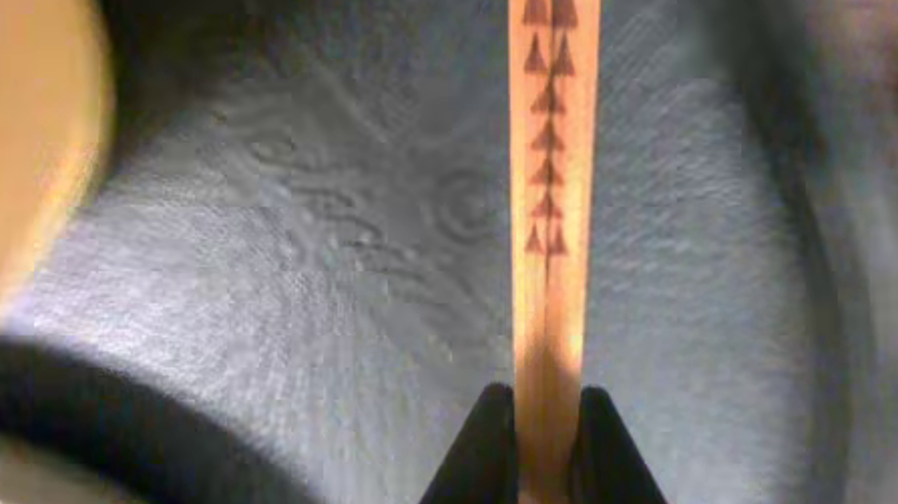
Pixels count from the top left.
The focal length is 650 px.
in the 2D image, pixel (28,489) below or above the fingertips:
below
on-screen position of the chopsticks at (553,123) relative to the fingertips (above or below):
above
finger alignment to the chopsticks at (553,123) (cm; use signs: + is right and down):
[0.1, -5.0]
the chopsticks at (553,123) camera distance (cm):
6.3
